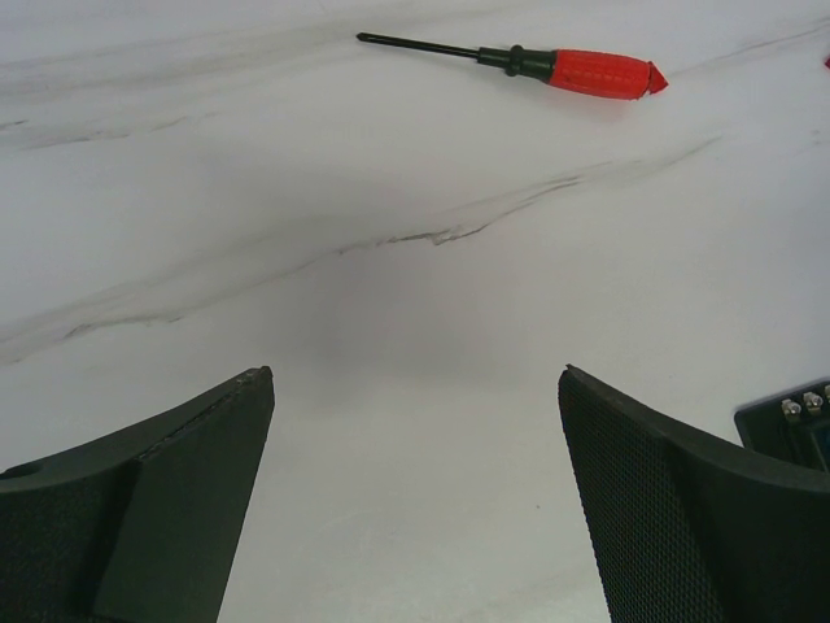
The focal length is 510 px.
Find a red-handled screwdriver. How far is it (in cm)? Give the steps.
Pixel: (601, 74)
Edge pixels: (357, 37), (667, 84)
Size in the image = sqrt((667 - 357)**2 + (84 - 37)**2) = 314 px
Real size ~ 18.7 cm
Depth = focal length * real size / size in the image = 510 * 18.7 / 314 = 30.4 cm
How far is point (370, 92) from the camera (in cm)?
27.4
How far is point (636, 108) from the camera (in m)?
0.301
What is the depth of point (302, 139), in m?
0.263
